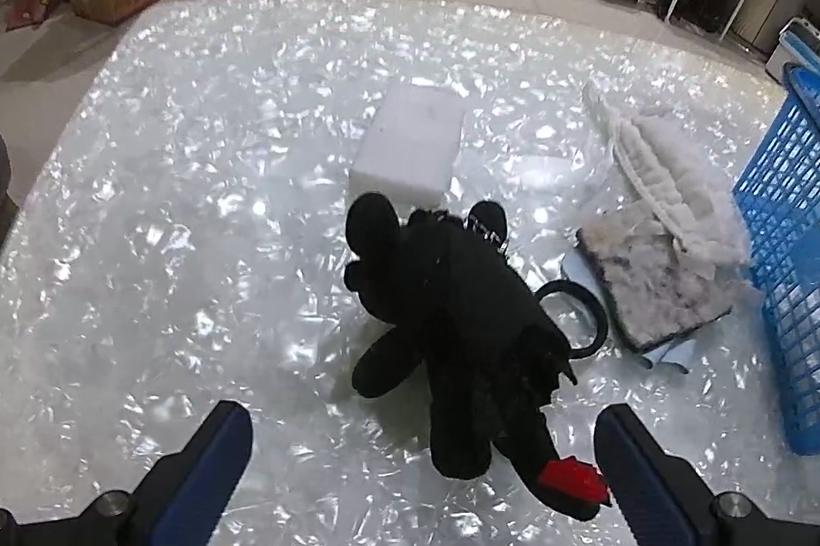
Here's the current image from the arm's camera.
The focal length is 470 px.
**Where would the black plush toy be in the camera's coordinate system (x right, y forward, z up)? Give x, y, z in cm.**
0.7, 20.5, -0.1

